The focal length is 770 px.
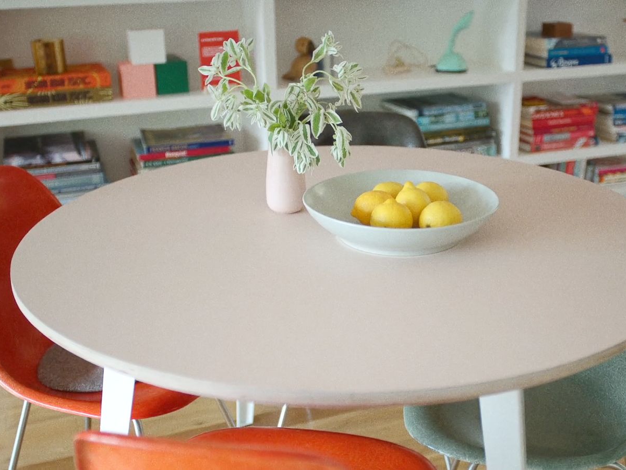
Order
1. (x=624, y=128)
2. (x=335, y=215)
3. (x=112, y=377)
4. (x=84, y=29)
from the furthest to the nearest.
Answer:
(x=624, y=128) > (x=84, y=29) > (x=335, y=215) > (x=112, y=377)

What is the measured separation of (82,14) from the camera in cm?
269

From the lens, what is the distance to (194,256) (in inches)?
52.9

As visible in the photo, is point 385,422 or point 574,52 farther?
point 574,52

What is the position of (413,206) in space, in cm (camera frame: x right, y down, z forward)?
(18, -5, 137)

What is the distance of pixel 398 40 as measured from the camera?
3.12m

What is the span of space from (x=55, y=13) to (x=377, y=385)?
217 centimetres

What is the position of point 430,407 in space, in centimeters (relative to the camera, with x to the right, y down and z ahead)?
(22, 32, 142)

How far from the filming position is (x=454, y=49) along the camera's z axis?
10.3 ft

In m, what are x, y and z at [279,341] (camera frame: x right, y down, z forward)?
(-0.05, 0.15, 1.06)

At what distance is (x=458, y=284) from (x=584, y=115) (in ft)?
7.55

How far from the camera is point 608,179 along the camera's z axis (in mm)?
3470

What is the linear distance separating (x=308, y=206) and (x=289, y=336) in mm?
362

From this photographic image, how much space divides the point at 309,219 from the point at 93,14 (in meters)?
1.57

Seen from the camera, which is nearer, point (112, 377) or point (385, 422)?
point (112, 377)

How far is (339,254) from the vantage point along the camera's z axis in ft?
4.42

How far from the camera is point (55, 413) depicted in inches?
93.4

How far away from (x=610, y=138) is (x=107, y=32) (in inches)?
84.2

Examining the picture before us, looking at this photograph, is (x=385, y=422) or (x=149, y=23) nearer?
(x=385, y=422)

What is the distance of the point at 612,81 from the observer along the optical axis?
3.57 metres

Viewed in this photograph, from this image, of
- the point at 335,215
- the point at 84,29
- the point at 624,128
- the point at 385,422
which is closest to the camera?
the point at 335,215

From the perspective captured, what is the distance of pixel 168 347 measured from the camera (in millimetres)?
1051

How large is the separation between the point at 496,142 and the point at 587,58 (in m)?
0.50
